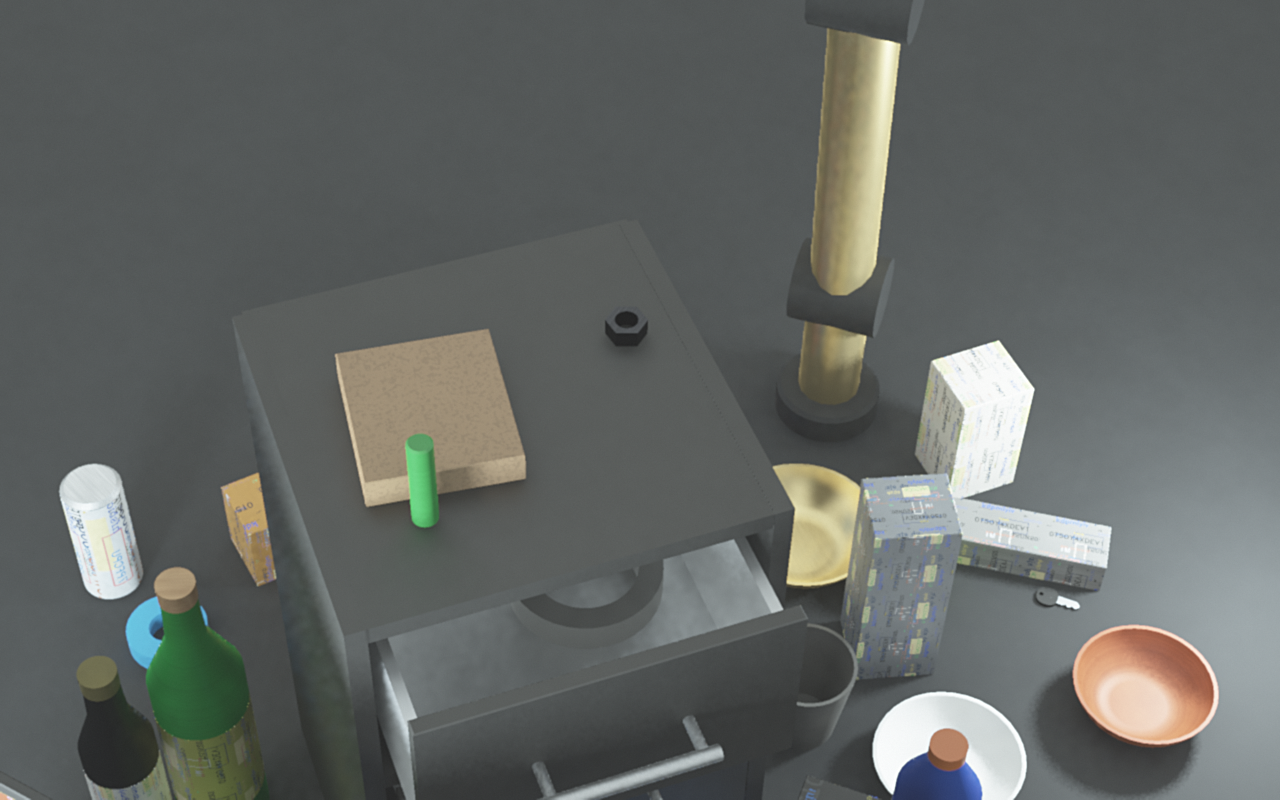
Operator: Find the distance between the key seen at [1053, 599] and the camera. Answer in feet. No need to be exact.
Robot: 6 feet
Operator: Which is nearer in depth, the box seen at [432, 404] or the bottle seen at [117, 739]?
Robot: The box
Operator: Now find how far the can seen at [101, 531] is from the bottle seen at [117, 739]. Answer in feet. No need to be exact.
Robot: 1 foot
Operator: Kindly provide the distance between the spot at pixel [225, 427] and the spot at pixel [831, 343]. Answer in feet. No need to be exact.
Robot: 2 feet
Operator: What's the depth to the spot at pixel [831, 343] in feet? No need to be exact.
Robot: 7 feet
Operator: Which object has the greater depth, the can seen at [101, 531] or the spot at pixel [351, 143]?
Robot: The spot at pixel [351, 143]
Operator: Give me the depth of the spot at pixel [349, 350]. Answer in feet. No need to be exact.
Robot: 5 feet
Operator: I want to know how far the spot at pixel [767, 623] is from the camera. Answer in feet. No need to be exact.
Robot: 4 feet
